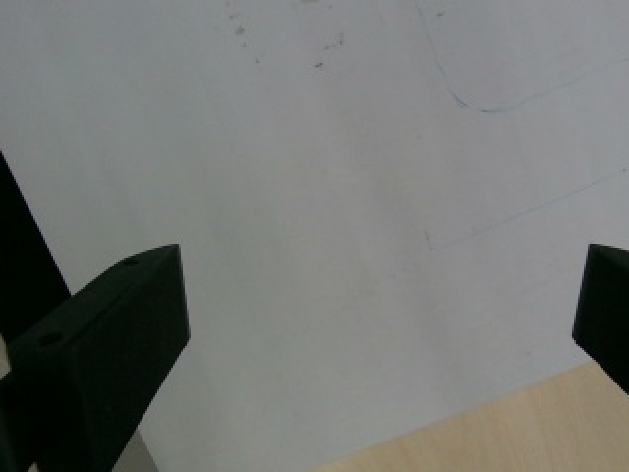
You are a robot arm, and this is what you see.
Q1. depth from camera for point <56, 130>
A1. Approx. 34.8 centimeters

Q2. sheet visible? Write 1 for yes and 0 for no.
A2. 1

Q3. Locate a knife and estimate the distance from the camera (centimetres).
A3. No knife visible

